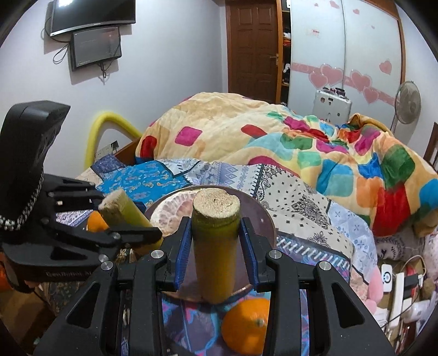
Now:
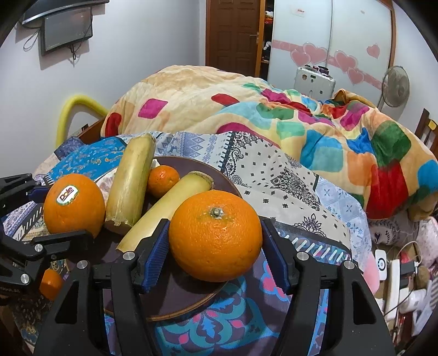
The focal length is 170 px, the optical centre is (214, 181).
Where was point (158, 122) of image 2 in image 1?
[195, 150]
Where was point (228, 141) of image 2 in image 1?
[258, 172]
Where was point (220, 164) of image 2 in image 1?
[252, 192]
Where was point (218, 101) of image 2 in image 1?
[247, 133]
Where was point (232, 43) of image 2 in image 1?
[252, 65]
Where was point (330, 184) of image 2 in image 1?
[341, 207]
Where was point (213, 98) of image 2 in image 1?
[242, 129]
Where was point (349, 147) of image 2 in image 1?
[359, 172]
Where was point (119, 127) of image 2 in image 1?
[155, 149]
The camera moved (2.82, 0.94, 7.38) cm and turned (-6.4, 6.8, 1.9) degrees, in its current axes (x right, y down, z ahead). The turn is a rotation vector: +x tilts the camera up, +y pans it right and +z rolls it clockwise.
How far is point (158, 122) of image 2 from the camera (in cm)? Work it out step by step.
Same point in image 1: (195, 150)
Lens distortion: too large to triangulate
Estimated depth ≈ 43.5 cm
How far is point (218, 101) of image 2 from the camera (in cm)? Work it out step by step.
Same point in image 1: (247, 133)
Lens distortion: too large to triangulate
Estimated depth ≈ 46.7 cm
